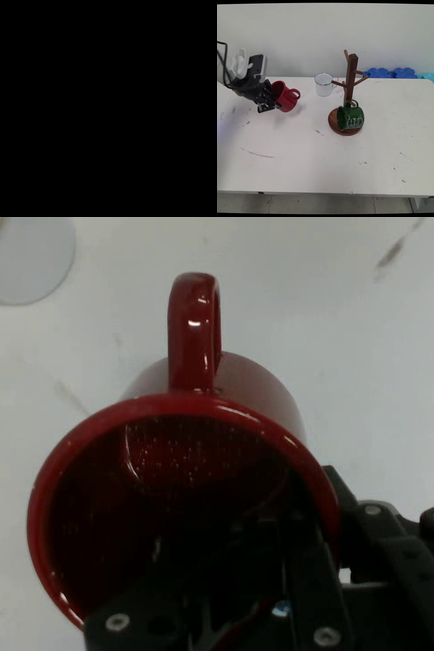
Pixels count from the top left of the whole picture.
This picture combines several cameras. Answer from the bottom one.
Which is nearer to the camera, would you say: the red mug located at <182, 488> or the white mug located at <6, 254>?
The red mug.
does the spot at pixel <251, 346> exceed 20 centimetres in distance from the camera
Yes.
